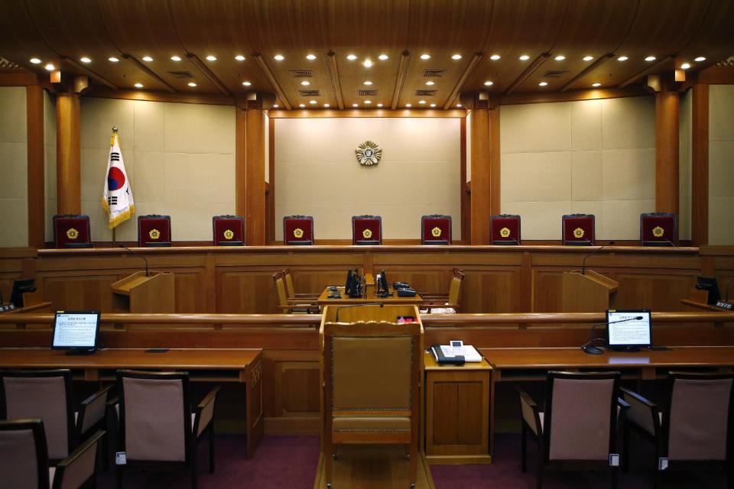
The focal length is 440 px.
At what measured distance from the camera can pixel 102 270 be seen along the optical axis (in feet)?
17.8

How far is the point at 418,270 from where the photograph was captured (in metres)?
5.93

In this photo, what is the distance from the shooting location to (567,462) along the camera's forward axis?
2.26m

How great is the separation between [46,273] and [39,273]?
0.24ft

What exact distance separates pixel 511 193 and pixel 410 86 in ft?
9.22

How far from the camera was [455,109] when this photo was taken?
31.1 ft

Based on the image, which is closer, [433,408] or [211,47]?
[433,408]

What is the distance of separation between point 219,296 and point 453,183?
19.0 ft

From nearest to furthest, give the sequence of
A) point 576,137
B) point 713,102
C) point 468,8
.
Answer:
point 468,8 → point 713,102 → point 576,137

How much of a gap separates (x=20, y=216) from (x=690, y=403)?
27.9 ft

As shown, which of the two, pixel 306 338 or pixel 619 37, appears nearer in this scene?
pixel 306 338

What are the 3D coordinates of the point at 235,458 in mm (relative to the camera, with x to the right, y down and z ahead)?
(-811, 1327, 2732)

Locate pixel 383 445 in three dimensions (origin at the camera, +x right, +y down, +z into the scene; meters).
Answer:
(0.10, 1.19, 2.62)

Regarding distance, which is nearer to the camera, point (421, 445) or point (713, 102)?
point (421, 445)

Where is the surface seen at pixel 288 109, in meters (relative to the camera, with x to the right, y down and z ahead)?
(-1.67, -2.88, 9.44)

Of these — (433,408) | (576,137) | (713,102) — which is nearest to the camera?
(433,408)

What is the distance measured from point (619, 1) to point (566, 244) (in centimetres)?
318

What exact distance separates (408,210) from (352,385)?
7609 millimetres

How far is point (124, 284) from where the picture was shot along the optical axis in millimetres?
4379

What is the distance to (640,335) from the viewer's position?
295 cm

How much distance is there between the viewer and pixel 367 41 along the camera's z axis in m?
5.96

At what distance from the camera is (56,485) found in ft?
5.32

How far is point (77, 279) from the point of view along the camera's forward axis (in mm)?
5320
